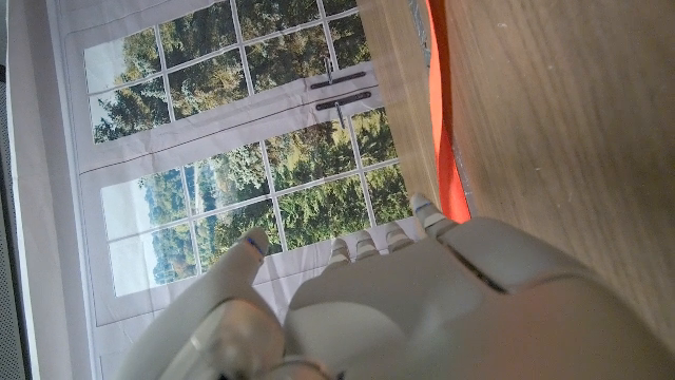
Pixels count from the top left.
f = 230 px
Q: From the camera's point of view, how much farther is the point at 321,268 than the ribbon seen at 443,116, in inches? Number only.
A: 10.2
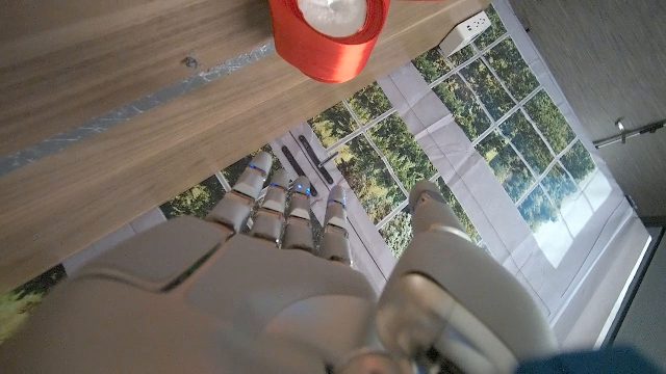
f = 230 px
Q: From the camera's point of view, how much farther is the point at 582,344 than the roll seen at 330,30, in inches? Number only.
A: 16.8
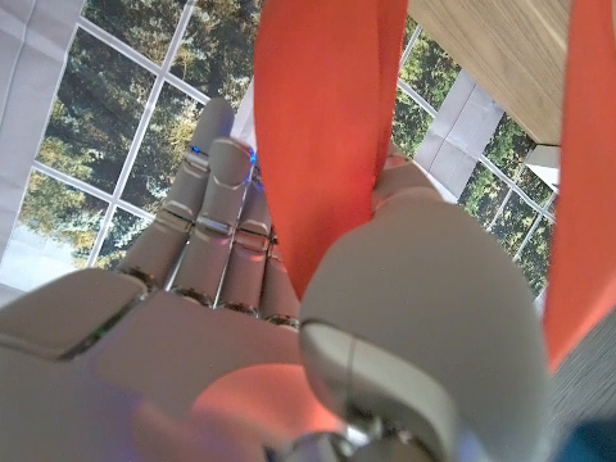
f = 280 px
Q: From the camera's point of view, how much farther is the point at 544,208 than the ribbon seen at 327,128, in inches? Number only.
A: 26.6
